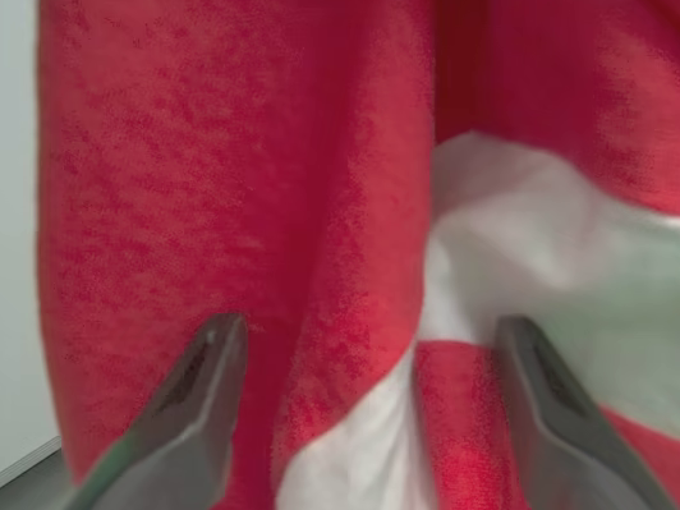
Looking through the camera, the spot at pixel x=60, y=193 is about 9.9 cm away.
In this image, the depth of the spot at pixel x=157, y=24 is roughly 9.5 cm.
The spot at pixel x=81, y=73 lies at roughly 9.4 cm from the camera.
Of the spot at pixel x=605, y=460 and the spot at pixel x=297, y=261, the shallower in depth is the spot at pixel x=605, y=460.
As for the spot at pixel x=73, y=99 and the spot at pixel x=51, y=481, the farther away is the spot at pixel x=51, y=481.
